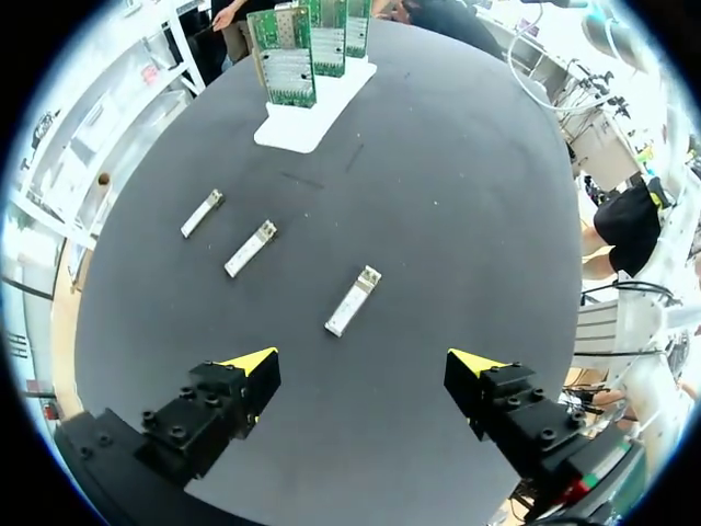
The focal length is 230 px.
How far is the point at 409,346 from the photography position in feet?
0.58

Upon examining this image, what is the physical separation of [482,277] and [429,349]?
0.272 feet

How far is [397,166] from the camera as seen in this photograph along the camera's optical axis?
21.9 cm

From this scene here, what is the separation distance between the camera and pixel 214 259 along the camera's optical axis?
18.3cm

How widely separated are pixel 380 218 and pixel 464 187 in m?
0.10

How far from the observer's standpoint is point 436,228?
20.4 cm

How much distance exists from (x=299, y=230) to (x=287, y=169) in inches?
2.85

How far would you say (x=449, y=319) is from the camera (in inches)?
7.21

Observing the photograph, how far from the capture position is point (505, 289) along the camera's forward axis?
19.3 centimetres

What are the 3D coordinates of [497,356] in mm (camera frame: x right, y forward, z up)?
(126, 176, -82)

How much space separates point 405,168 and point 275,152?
14.1 centimetres

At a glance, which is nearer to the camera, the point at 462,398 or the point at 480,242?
the point at 462,398

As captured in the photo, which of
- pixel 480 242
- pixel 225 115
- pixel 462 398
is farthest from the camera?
pixel 225 115

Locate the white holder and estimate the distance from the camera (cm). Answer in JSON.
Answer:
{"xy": [311, 110], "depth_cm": 19.4}

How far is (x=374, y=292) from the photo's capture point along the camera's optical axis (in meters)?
0.18

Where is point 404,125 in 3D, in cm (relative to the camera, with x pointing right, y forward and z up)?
(5.2, 23.6, 17.2)

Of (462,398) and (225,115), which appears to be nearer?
(462,398)

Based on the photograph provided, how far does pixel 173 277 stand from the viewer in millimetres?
175
